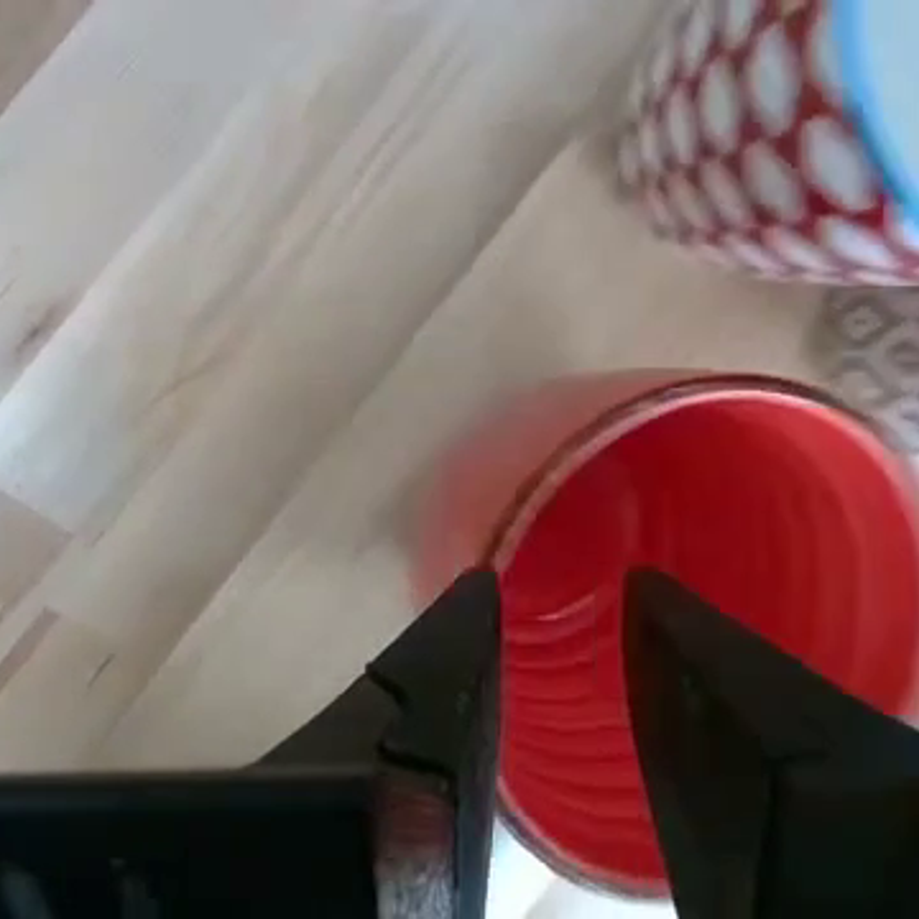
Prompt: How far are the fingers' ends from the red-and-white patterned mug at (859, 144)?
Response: 8.5 centimeters

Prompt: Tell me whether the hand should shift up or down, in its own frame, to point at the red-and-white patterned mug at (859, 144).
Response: up

